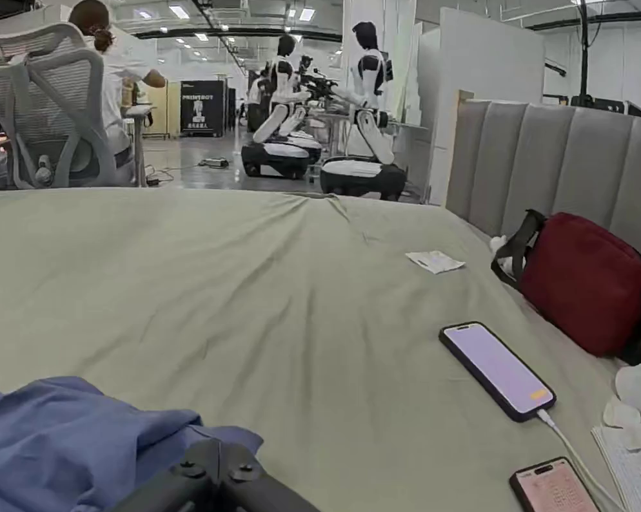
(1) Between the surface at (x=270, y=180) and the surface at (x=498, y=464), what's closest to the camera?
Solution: The surface at (x=498, y=464)
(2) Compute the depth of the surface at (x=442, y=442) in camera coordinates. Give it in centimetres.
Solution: 29.5 centimetres
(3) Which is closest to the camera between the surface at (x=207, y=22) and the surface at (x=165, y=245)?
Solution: The surface at (x=165, y=245)
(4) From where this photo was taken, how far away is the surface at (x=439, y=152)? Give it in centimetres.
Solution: 304.2 centimetres
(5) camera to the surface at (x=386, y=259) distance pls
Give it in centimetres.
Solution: 66.7 centimetres
